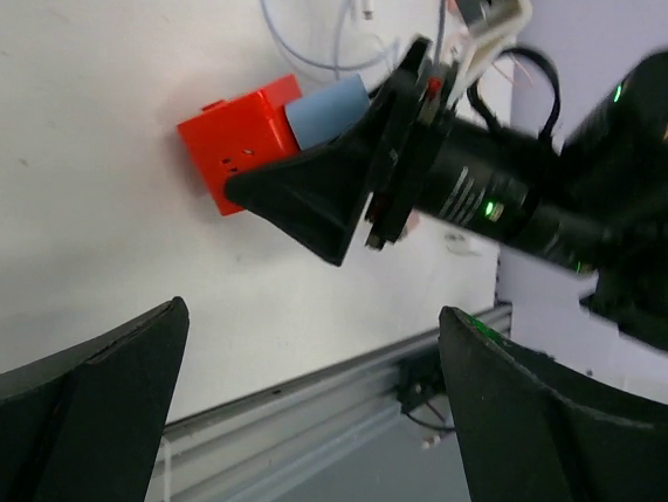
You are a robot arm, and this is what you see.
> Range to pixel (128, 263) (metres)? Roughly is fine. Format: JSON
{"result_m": 0.27}
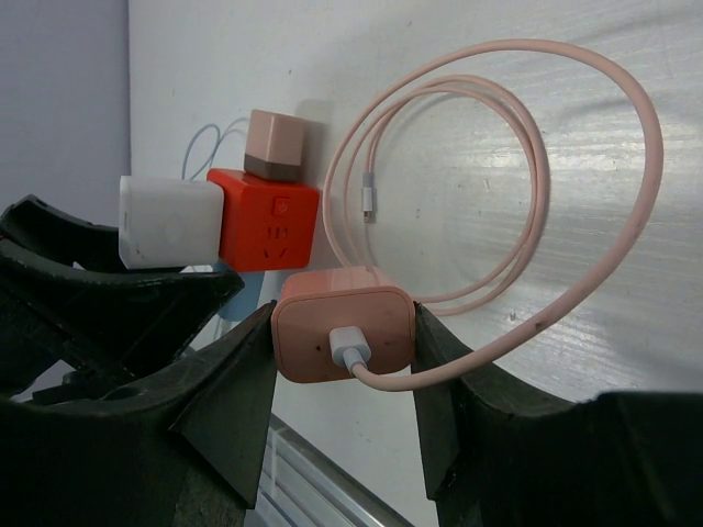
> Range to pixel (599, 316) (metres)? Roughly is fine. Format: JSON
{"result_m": 0.17}
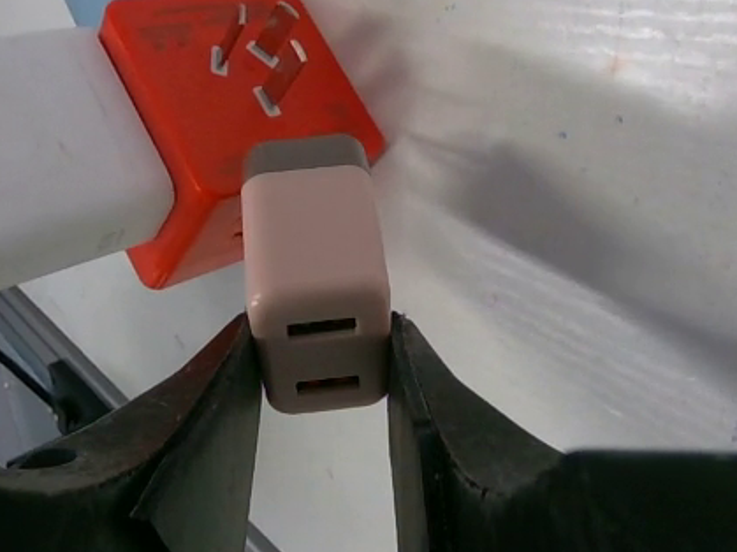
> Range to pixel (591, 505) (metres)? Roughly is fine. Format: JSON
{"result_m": 0.03}
